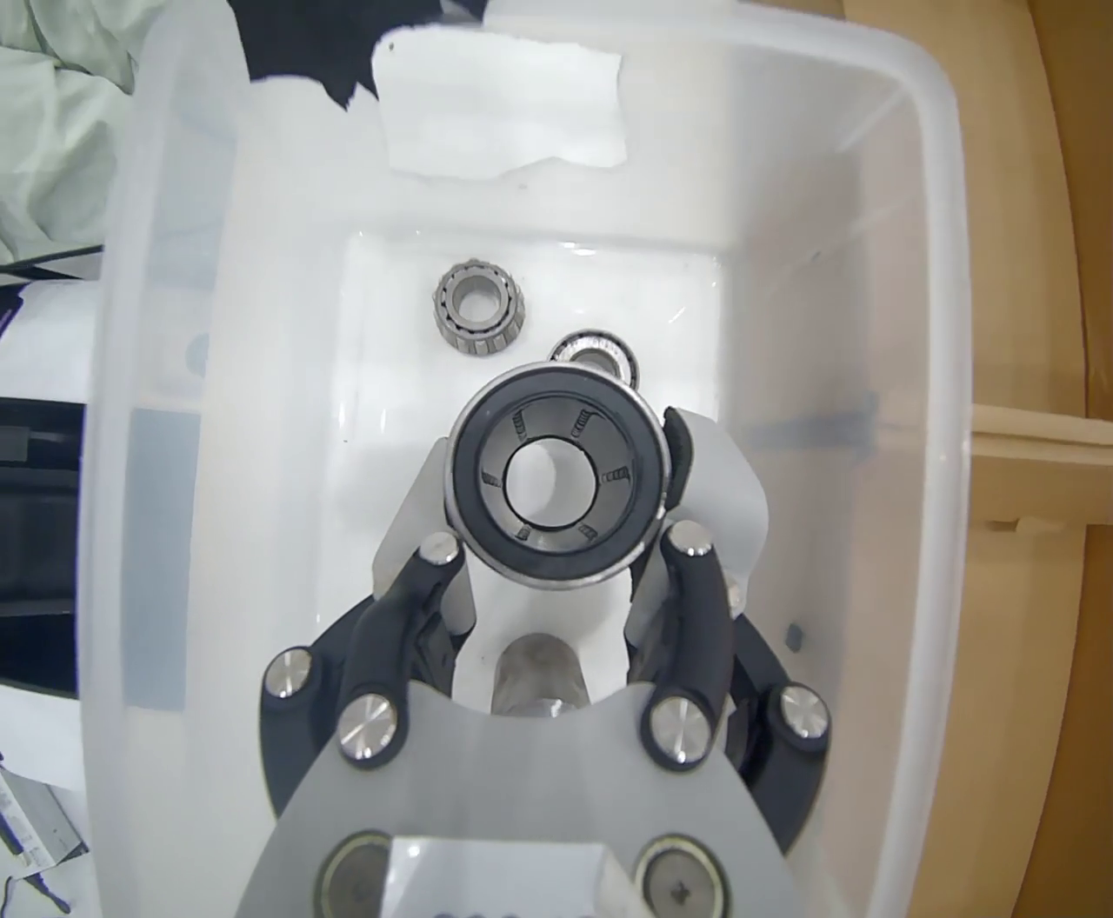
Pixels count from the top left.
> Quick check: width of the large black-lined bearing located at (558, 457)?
Around 5.0 cm.
